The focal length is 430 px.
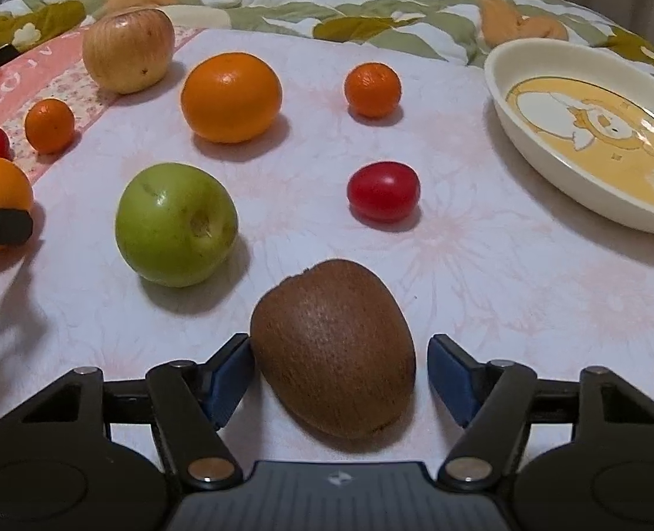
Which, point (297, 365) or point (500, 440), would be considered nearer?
point (500, 440)

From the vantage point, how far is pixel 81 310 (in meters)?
0.184

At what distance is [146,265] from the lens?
0.546 feet

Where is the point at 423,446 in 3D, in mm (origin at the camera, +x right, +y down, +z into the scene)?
(35, 67, 150)

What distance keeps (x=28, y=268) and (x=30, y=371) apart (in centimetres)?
6.4

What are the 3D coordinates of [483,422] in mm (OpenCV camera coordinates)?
(28, 28, 72)

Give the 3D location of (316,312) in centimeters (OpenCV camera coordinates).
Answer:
(-0.3, 1.5, 14.1)

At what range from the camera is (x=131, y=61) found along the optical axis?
26.4cm

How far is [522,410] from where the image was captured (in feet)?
0.243

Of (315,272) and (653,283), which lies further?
(653,283)

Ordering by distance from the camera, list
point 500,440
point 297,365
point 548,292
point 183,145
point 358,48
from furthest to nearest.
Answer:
1. point 358,48
2. point 183,145
3. point 548,292
4. point 297,365
5. point 500,440

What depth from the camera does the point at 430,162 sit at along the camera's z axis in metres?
0.243

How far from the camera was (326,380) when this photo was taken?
0.440 ft

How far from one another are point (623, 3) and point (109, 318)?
161.4 centimetres

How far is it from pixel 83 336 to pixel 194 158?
12.4 centimetres

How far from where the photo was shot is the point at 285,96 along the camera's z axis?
28.6 cm

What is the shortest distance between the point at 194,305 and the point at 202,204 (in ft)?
0.153

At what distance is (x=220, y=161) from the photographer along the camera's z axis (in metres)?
0.245

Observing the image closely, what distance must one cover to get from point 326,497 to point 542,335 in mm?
155

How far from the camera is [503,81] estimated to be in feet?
0.885

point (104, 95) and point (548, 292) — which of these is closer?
point (548, 292)

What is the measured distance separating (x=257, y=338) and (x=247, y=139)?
0.467ft

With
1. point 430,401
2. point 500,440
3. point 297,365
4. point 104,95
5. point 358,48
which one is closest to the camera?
point 500,440
